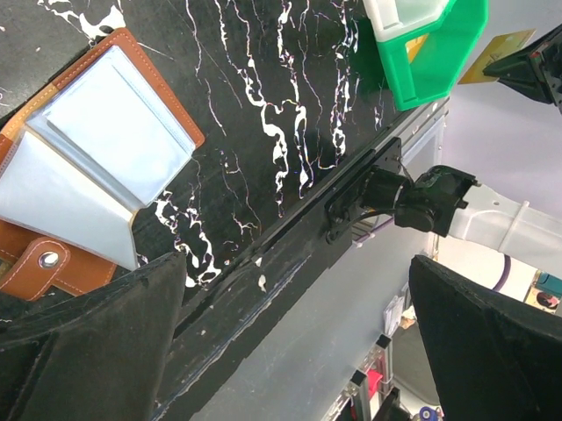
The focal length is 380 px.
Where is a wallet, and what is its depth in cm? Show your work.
Position in the image: (84, 157)
Endpoints: (0, 257), (176, 99)
Span in the image = sqrt((176 - 0)**2 + (257 - 99)**2) = 237 px
Actual span ~ 15.3 cm
Depth = focal length * actual span / span in the image = 380 * 15.3 / 237 = 24.5 cm
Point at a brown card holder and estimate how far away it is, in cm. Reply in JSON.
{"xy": [76, 271], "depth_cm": 22.7}
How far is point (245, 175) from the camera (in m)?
0.38
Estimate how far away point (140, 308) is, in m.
0.11
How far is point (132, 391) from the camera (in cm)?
10.3
